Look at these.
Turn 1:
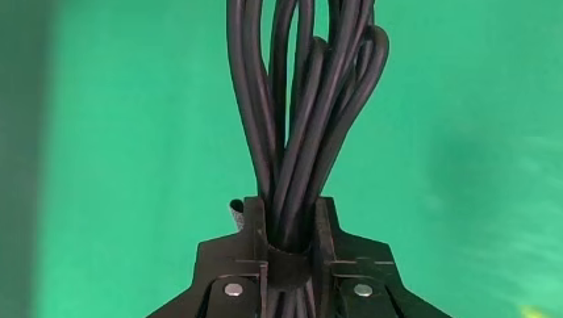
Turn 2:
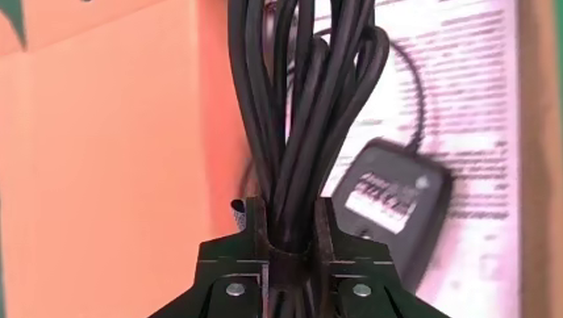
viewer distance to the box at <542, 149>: 23.8 cm.
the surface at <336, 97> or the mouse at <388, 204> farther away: The mouse at <388, 204>.
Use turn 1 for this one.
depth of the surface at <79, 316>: 41.5 cm.
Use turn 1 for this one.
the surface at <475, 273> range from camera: 30.6 cm.
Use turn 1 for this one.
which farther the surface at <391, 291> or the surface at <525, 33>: The surface at <525, 33>.
